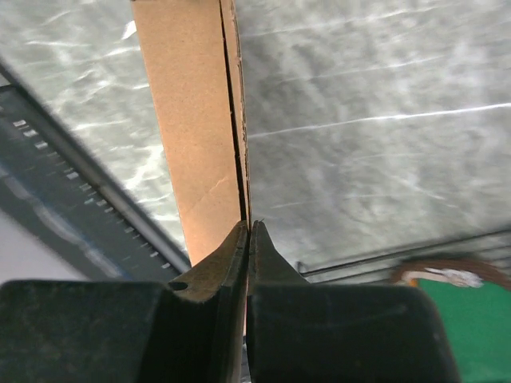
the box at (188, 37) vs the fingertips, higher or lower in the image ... higher
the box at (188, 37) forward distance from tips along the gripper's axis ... 0.035 metres
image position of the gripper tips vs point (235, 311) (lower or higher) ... higher
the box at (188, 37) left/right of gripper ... left
